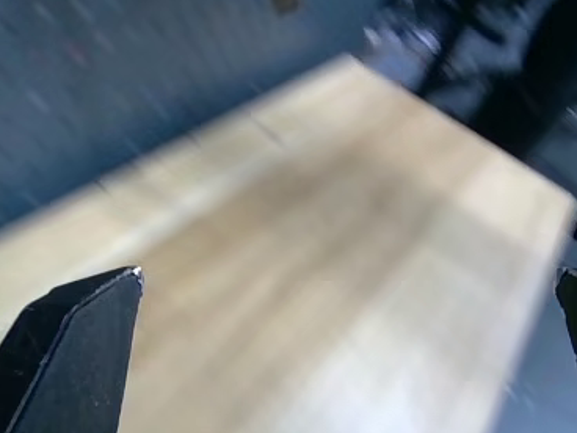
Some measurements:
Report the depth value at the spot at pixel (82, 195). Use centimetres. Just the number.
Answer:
41
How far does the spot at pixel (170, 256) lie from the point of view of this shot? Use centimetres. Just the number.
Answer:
39
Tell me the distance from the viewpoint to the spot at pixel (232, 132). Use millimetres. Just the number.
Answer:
520
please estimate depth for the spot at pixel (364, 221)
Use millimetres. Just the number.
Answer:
480
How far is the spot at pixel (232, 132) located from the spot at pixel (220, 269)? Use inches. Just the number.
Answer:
6
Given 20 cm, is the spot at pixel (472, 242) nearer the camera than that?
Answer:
no
